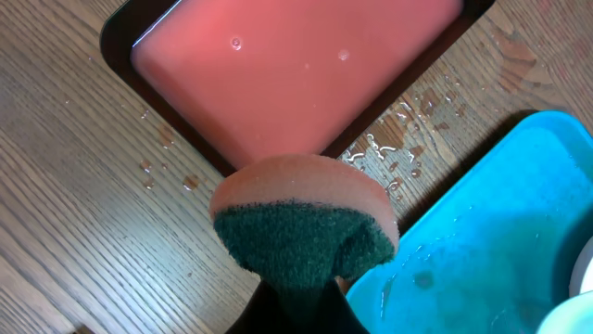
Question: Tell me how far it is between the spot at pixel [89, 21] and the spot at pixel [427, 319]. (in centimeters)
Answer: About 40.8cm, straight-line.

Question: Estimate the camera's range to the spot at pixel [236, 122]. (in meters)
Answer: Maybe 0.257m.

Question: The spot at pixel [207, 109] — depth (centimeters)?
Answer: 25.3cm.

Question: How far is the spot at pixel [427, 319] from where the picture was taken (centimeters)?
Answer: 29.8cm, roughly.

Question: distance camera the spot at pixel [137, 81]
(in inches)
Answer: It's about 9.3in away.

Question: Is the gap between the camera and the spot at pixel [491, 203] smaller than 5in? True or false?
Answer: false

